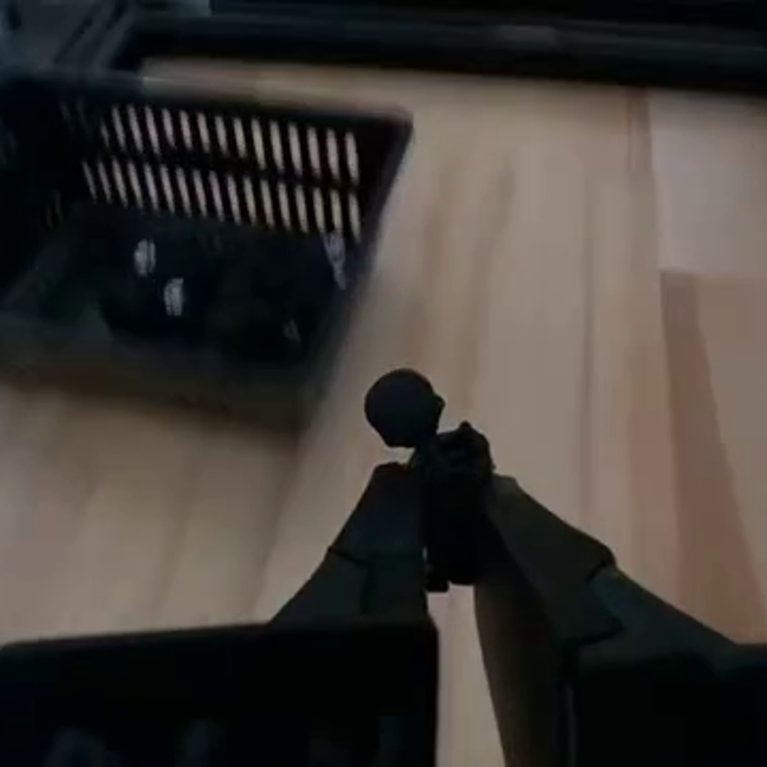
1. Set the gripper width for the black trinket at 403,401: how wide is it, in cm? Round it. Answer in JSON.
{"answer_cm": 1}
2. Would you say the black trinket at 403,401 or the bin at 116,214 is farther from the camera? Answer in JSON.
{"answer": "bin"}
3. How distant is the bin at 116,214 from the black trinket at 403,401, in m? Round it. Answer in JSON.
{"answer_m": 0.22}
